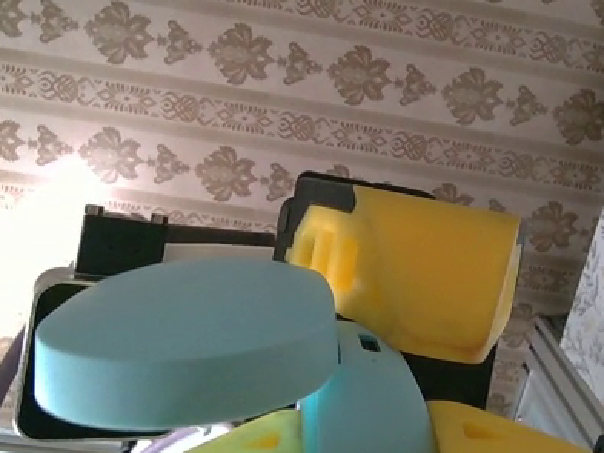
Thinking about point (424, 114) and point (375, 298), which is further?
point (424, 114)

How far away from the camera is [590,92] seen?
2.215 feet

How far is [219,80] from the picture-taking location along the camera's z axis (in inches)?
27.21

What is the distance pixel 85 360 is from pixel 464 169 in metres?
0.689

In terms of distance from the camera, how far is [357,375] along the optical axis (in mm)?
83

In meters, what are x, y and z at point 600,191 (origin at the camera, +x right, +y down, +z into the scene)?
(0.371, -0.044, 0.714)

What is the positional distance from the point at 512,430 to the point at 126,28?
682 millimetres

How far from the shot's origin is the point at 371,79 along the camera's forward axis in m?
0.683

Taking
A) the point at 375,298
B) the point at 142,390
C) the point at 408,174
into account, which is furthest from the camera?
the point at 408,174

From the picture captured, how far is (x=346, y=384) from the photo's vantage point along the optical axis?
0.081 meters

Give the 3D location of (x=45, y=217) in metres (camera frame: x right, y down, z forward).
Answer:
(-0.308, -0.012, 0.754)

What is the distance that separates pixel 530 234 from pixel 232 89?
407 millimetres

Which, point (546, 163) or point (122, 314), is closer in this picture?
point (122, 314)

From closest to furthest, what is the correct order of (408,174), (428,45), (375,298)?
(375,298) → (428,45) → (408,174)

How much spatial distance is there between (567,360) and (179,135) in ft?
1.722

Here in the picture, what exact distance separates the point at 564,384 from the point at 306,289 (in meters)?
0.676

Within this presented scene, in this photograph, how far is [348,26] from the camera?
2.181 feet

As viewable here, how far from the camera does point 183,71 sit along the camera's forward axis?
689 millimetres

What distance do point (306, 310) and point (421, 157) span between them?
0.654 m

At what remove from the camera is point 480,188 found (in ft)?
2.365

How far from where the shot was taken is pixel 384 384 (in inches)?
3.24

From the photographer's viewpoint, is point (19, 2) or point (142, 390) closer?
point (142, 390)

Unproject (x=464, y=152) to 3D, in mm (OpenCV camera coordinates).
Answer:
(197, -89, 707)
